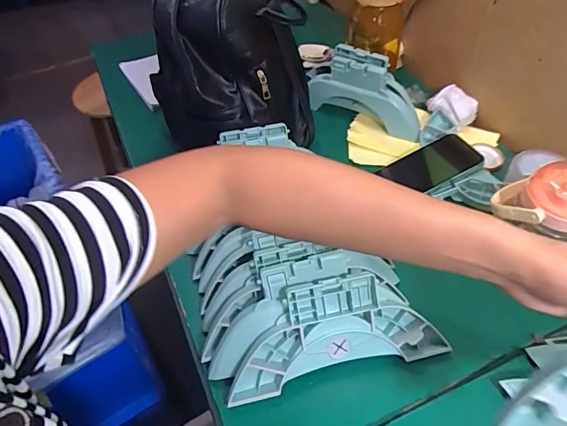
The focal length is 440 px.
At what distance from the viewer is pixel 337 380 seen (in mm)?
510

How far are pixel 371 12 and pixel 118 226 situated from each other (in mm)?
635

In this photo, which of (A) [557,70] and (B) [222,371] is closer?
(B) [222,371]

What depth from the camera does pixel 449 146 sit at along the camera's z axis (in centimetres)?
80.1

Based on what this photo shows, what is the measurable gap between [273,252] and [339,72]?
400 mm

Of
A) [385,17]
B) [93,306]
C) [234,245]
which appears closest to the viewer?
[93,306]

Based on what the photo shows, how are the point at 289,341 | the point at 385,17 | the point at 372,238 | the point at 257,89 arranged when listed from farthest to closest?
the point at 385,17
the point at 257,89
the point at 289,341
the point at 372,238

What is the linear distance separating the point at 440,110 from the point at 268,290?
1.636ft

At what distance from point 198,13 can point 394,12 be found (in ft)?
1.19

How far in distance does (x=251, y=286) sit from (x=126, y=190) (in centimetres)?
24.9

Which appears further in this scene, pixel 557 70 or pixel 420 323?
pixel 557 70

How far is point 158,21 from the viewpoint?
1.844 feet

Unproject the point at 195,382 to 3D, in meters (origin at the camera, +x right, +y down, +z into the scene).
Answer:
(-0.226, 0.433, 1.135)

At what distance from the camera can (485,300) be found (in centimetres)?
59.9

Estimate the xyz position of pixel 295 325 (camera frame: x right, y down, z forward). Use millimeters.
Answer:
(12, 121, 480)

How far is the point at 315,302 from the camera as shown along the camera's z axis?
0.48 metres

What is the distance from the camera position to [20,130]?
83.4 cm

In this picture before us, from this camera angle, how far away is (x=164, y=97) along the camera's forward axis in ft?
2.17

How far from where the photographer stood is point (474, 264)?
30.8cm

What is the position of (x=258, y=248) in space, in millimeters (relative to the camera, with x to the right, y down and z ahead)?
(-29, 41, 517)

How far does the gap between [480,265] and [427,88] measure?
627 millimetres

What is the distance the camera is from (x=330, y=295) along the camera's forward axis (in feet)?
1.59

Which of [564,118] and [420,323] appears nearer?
[420,323]
